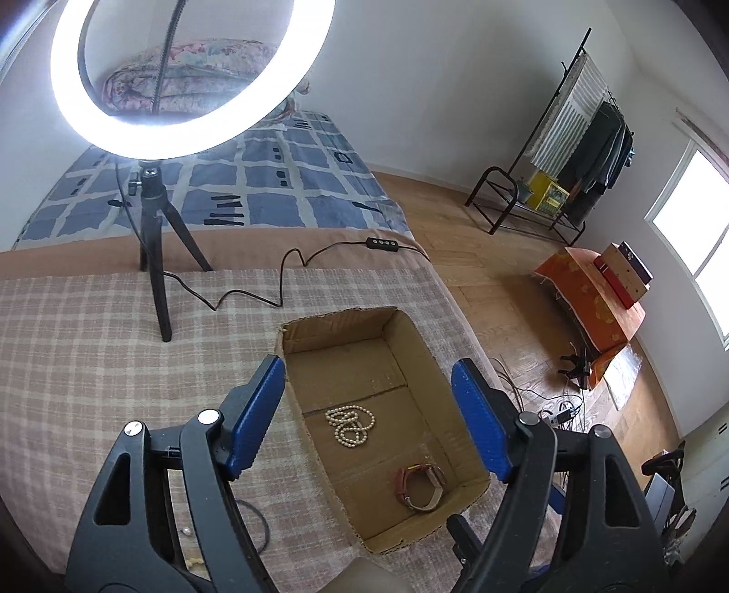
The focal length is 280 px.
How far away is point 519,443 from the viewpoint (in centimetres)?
6.6

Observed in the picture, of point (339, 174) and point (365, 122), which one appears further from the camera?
point (365, 122)

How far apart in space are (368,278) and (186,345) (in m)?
0.307

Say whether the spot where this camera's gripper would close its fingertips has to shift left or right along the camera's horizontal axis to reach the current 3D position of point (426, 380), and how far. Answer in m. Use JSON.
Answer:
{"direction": "right", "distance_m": 0.077}

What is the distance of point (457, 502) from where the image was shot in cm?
23.0

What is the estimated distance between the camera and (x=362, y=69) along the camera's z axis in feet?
3.743

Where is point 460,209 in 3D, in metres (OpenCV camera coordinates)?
(0.644, -0.534, 1.781)

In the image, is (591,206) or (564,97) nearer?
(564,97)

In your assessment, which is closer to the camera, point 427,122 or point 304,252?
point 304,252

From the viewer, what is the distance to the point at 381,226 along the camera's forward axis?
25.44 inches

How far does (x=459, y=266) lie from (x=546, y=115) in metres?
1.180

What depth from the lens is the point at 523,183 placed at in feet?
5.492

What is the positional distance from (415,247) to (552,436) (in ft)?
1.873

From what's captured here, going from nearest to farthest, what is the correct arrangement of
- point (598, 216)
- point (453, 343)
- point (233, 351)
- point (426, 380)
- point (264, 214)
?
point (233, 351), point (426, 380), point (453, 343), point (264, 214), point (598, 216)

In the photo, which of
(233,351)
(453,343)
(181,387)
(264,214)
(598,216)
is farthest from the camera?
(598,216)

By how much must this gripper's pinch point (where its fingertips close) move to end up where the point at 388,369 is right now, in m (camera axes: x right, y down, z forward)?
(0.030, 0.074, 0.234)

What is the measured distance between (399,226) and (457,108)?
136.1 cm

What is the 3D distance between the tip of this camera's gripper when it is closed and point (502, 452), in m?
0.078

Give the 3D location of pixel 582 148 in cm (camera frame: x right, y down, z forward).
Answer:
(161.1, -103.0, 142.3)

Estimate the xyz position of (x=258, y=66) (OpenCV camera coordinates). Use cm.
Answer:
(-8.6, -17.7, 16.1)

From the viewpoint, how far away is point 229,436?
0.221ft

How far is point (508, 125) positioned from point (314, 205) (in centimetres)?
185.2

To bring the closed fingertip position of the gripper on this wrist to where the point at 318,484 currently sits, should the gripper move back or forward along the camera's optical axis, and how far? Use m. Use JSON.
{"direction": "forward", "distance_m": 0.110}

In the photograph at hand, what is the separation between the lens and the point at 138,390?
226 millimetres

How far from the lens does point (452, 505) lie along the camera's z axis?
0.750ft

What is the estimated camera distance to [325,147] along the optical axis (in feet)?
2.978

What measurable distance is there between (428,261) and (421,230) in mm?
814
